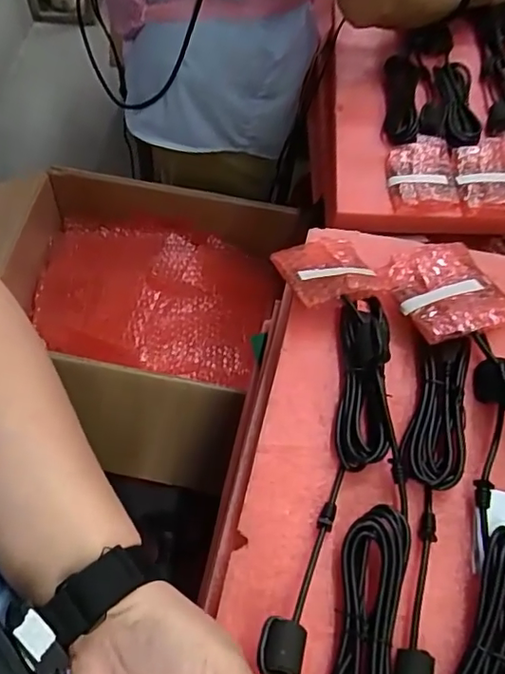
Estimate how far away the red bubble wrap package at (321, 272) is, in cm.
46.6
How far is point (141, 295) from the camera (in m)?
0.828
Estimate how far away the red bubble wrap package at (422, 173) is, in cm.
62.7
